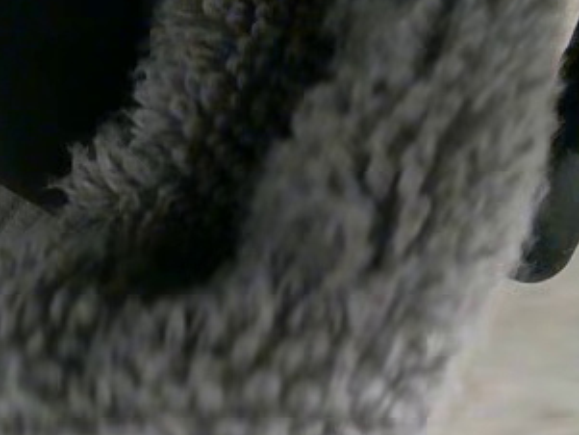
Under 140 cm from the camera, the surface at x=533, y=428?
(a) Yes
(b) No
a
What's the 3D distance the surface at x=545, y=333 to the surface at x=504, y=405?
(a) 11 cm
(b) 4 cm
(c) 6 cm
c
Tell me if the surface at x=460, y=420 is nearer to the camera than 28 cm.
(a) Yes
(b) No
b
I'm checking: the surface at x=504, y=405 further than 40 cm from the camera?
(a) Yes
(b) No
a
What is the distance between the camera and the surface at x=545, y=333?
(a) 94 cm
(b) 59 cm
b
